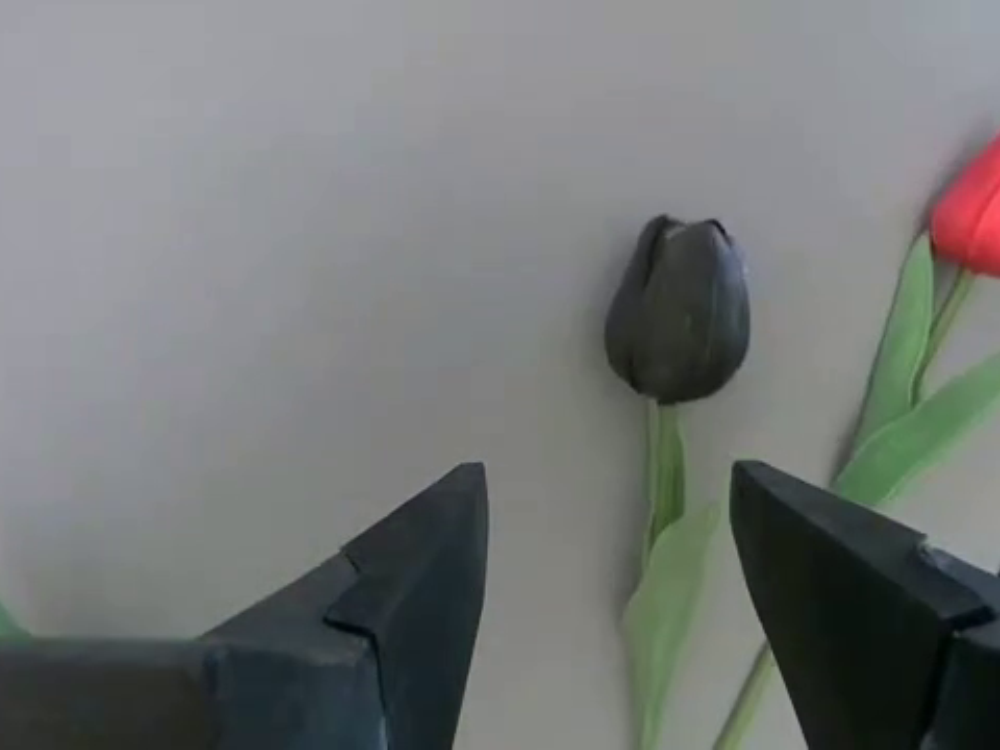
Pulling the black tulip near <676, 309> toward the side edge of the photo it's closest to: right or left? right
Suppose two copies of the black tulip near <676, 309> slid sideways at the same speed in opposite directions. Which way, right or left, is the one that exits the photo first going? right
